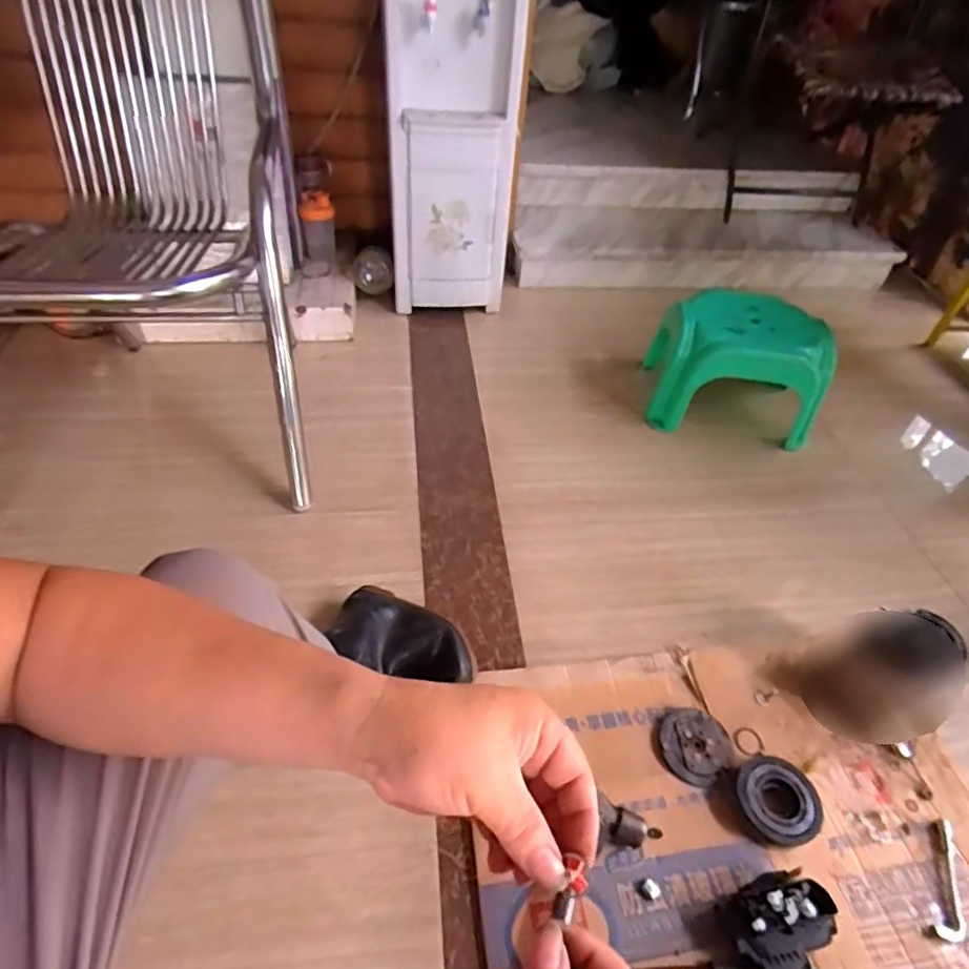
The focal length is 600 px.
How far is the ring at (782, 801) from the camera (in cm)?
78.6
